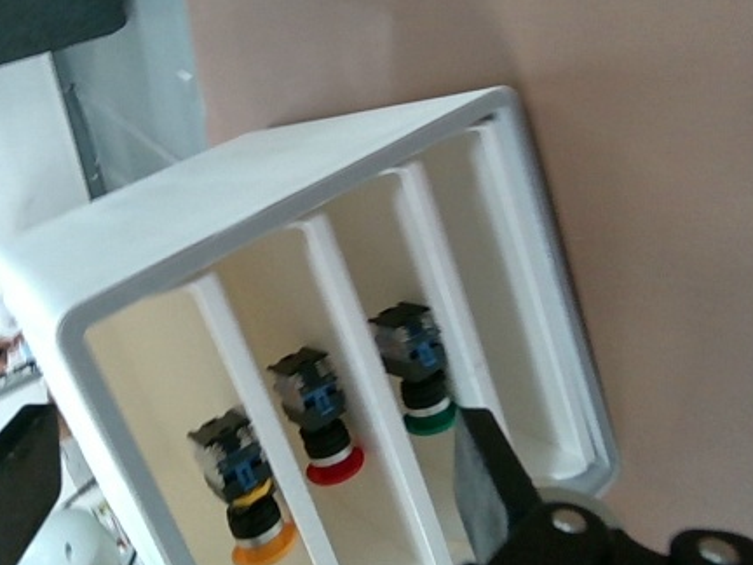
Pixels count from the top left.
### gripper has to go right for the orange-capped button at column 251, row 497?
no

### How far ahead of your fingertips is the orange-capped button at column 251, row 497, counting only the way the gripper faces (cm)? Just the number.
18.5

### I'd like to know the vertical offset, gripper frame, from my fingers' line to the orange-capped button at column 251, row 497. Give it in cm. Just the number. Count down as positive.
+12.0

